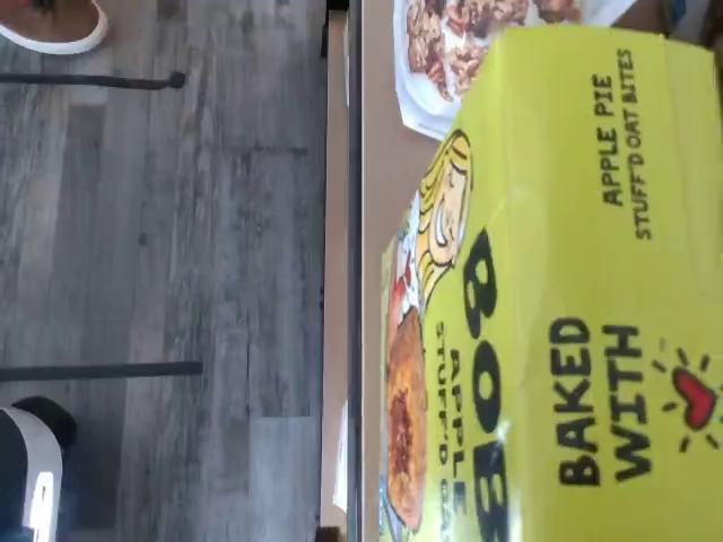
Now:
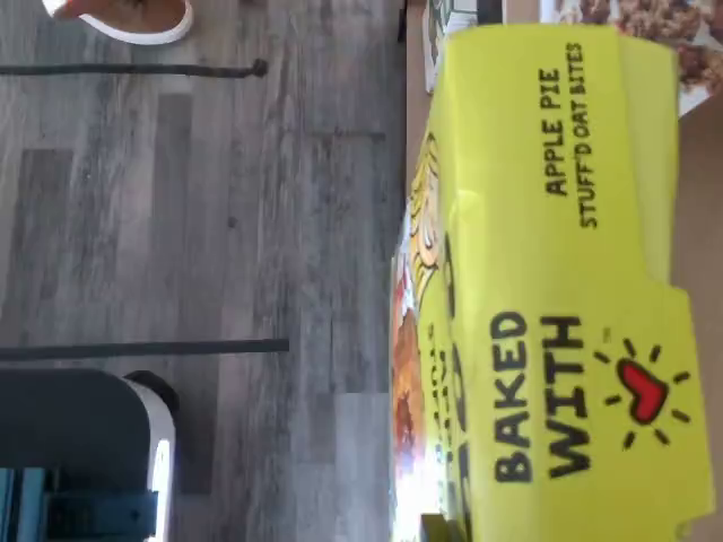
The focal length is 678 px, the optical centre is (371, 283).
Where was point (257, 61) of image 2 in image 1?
[174, 73]
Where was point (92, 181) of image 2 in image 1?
out of view
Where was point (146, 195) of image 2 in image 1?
[51, 210]
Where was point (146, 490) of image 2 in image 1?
[21, 527]
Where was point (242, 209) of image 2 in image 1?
[155, 225]
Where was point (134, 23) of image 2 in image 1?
[44, 31]
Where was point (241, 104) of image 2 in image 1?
[156, 116]
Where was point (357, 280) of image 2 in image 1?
[276, 299]
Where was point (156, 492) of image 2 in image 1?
[33, 529]
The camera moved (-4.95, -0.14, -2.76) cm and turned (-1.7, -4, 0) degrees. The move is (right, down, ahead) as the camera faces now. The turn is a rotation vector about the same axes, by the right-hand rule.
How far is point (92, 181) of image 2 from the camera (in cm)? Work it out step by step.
In image 1: out of view, so can't triangulate
Estimated depth ≈ 107.1 cm
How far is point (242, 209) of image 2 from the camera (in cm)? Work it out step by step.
In image 1: (155, 225)
Lens distortion: small
With the camera's turn undone = (155, 225) rotated by (1.7, 4, 0) degrees = (206, 206)
Parallax in x = 206 - 242 = -36 px
Pixels from centre = 206 - 371 = -165 px
Depth = (focal length · move right - pixels from centre · move ahead) / parallax = (678 · (-4.95) - (-165) · (-2.76)) / (-36) = (-3356.1 - 455.4) / (-36) = -3811.5 / (-36) = 105.9 cm
